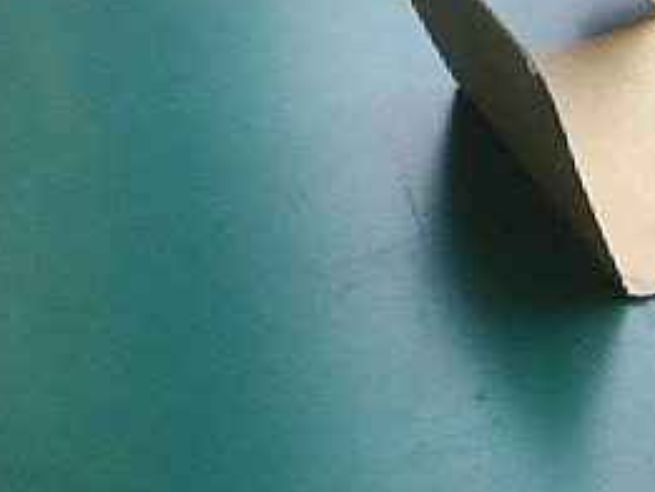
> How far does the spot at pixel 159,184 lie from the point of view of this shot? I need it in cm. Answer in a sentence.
The camera is separated from the spot at pixel 159,184 by 52.5cm.
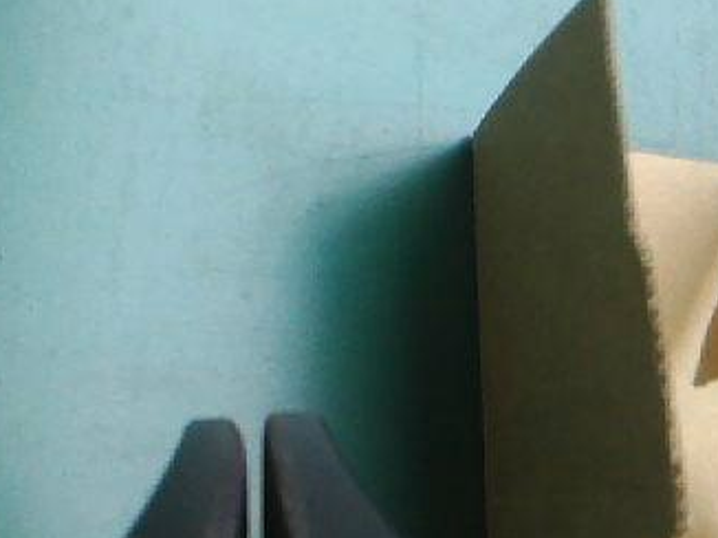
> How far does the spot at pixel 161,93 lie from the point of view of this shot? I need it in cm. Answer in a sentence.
The camera is separated from the spot at pixel 161,93 by 30.4cm.
